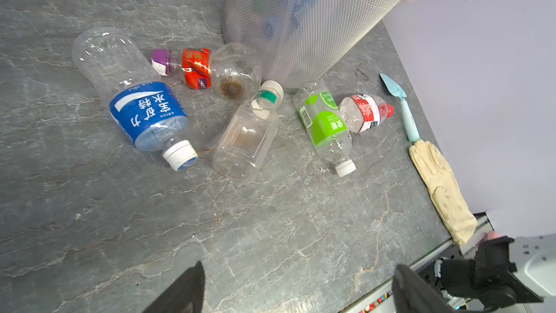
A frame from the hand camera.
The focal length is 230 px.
- which way from the jaws is the purple cap at (161, 54) in the image, right or left?
- Left.
- Moving left or right — which one takes the gripper toward the white cap at (181, 153)?
- Left.
- Quick check: is the gripper on the right side of the blue-labelled bottle at (141, 102)?
- Yes.
- The blue-labelled bottle at (141, 102) doesn't move. Which direction in the frame, up or down, does the purple cap at (161, 54) have to travel to reach it?
- Down.
